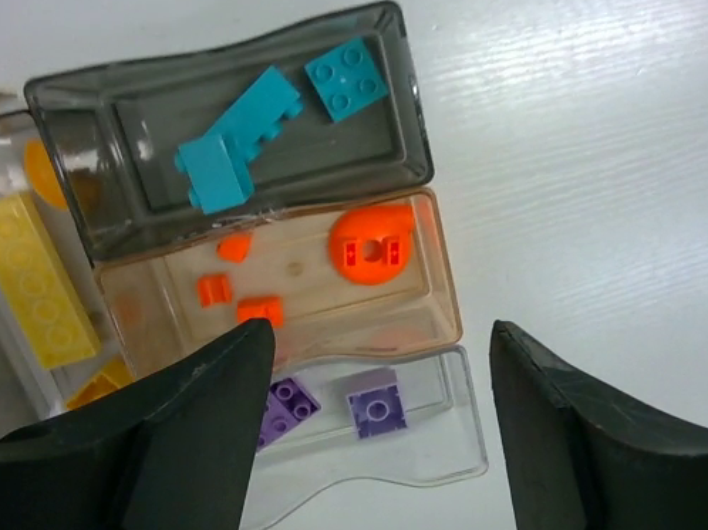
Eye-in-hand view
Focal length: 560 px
In this photo, which edge of the orange stud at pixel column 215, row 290 faces toward the purple lego at pixel column 376, row 405: right or left?
[A] left [B] right
B

If this shot were displayed mirrored, like a selfie preview, is the purple lego at pixel column 376, row 405 on the right or left of the orange stud?
[A] right [B] left
B

